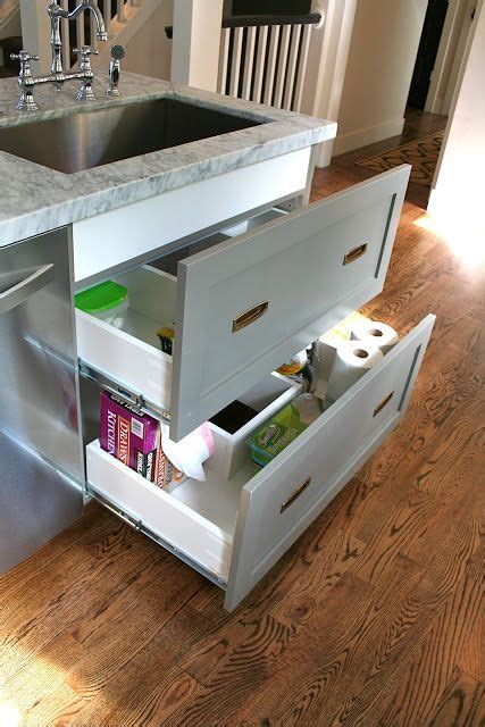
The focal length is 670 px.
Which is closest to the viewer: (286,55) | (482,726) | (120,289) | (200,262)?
(200,262)

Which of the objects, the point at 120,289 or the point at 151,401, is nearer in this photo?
the point at 151,401

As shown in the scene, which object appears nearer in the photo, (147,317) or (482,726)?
(482,726)

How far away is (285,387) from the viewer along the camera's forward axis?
163 cm

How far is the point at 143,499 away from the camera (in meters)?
1.35

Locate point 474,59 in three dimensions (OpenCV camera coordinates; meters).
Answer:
(1.15, -1.51, 3.32)

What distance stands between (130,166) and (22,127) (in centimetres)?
35

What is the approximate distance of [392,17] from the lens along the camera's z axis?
14.2 feet

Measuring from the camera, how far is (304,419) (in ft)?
5.38

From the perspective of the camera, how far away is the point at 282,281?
1249 millimetres

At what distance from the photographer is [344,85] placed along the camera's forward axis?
420 centimetres

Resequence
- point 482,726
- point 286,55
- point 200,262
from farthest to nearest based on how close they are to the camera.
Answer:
point 286,55 > point 482,726 > point 200,262

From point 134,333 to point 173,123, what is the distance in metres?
0.64

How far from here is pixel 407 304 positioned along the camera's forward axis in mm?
2689

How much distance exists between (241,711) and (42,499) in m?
0.57

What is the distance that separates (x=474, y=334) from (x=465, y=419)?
604mm

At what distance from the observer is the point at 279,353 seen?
138 cm

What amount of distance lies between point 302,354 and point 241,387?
475 mm

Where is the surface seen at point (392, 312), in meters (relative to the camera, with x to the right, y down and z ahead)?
(0.59, -0.20, 2.61)

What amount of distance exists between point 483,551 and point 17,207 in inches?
50.1

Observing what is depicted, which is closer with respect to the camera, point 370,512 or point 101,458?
point 101,458

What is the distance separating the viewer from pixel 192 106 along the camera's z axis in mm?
1786

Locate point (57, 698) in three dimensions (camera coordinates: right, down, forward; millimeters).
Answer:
(-324, 586, 1165)
